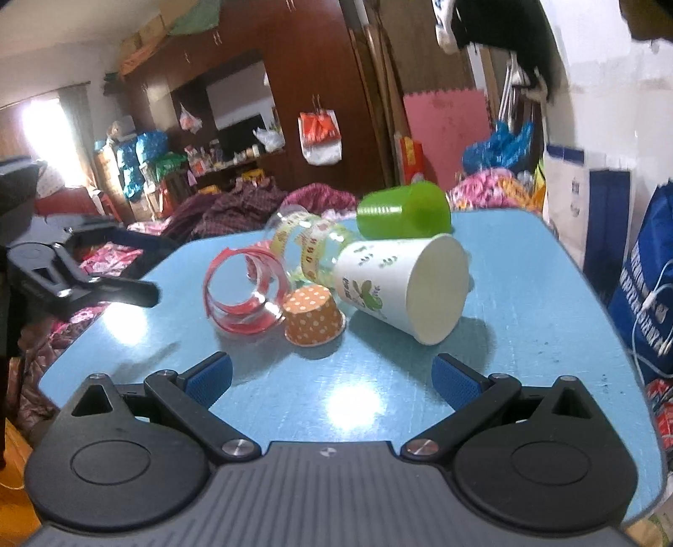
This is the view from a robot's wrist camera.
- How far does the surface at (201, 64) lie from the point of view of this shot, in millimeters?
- It's 2291 millimeters away.
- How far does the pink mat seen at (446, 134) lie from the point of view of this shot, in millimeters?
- It's 2397 millimeters away.
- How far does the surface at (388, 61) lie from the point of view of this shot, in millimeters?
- It's 2193 millimeters away.
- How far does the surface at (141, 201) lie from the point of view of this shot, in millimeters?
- It's 2902 millimeters away.
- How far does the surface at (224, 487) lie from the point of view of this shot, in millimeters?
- It's 44 millimeters away.
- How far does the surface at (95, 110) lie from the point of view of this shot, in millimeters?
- It's 2676 millimeters away.
